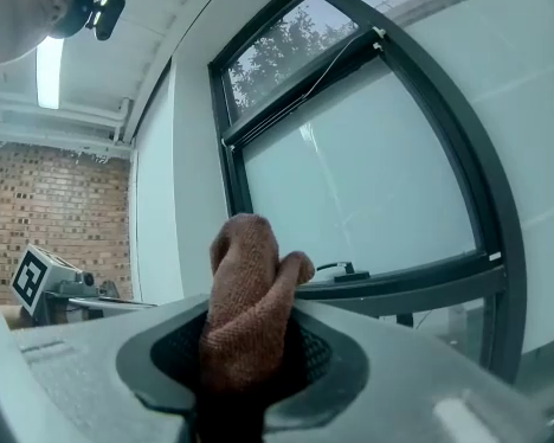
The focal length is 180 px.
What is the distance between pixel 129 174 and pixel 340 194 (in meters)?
2.19

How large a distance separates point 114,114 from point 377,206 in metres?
2.29

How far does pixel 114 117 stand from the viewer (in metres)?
1.17

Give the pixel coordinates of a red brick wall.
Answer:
[55,219]

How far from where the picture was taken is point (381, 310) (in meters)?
0.49

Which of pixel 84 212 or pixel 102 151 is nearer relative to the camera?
pixel 84 212

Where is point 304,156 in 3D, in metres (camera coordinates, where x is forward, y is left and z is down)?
(0.732, -0.123, -0.270)

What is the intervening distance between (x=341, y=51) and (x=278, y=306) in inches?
32.17

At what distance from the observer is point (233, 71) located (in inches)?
40.78

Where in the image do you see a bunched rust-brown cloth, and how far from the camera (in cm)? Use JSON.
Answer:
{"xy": [244, 281], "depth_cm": 8.3}

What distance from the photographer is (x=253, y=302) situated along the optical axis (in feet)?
0.26

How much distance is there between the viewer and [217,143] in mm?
934

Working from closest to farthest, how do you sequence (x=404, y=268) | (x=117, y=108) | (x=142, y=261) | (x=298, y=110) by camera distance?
(x=404, y=268), (x=298, y=110), (x=142, y=261), (x=117, y=108)

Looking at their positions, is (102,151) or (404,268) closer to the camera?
(404,268)

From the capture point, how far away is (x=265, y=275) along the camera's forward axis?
87 mm

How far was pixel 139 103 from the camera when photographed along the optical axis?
122.3cm

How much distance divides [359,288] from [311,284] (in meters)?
0.19

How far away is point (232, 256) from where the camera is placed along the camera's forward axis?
3.55 inches

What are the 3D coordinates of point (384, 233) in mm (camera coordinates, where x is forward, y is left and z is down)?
(565, -353, 45)
